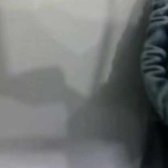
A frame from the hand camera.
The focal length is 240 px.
Input: distance camera the spot at pixel (105, 25)
A) 1.2 cm
B) 5.4 cm
C) 11.4 cm
D) 2.5 cm
Output: C
Input: please estimate depth for the spot at pixel (153, 132)
A) 7.7 cm
B) 5.3 cm
C) 3.6 cm
D) 11.3 cm
Output: D
Input: Which is closest to the camera between the spot at pixel (166, 165) and the spot at pixel (146, 150)?
A) the spot at pixel (146, 150)
B) the spot at pixel (166, 165)
Output: B
